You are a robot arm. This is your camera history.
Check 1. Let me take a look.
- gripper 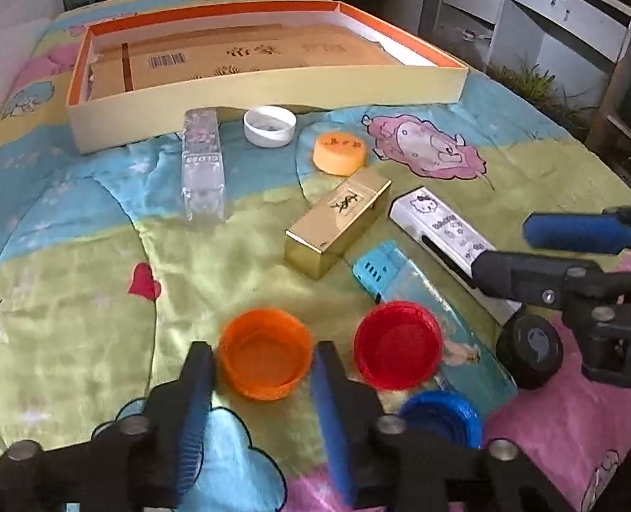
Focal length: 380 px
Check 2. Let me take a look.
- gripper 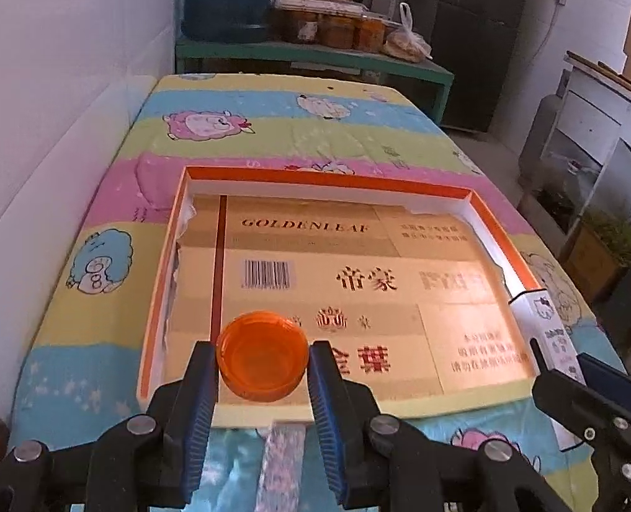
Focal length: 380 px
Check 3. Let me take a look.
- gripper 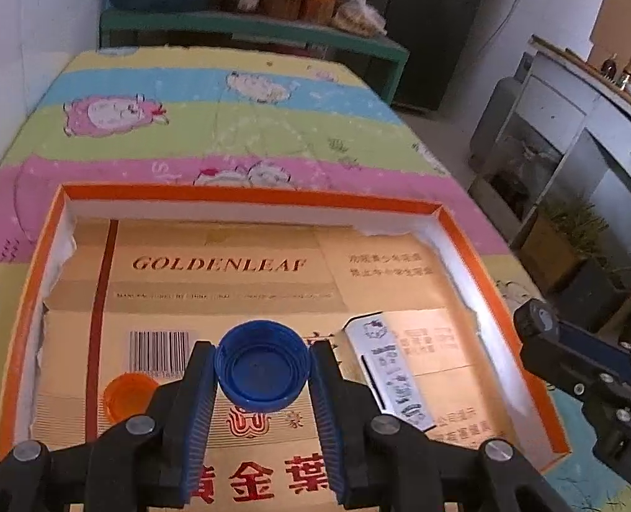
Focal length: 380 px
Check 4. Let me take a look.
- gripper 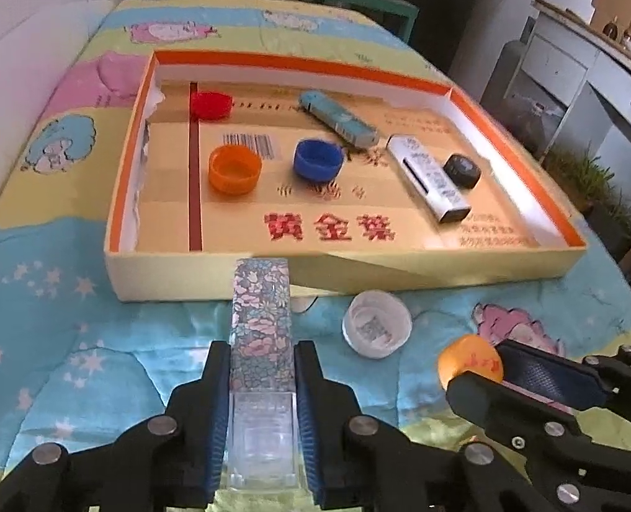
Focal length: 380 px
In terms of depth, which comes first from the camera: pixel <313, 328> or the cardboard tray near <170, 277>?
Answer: the cardboard tray near <170, 277>
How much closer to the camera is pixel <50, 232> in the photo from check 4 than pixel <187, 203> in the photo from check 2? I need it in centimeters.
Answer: 15.9 centimeters
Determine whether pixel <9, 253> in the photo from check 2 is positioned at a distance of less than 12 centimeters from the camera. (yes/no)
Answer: no
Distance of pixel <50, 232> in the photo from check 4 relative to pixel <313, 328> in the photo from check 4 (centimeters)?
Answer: roughly 14.2 centimeters
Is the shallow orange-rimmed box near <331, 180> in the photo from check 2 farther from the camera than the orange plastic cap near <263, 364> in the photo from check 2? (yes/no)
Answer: yes
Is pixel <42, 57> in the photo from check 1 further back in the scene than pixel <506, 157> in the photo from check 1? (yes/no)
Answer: yes
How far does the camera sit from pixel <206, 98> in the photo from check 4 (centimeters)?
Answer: roughly 25.2 centimeters
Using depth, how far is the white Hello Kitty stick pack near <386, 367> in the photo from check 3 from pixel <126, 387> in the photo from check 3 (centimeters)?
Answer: roughly 13.7 centimeters
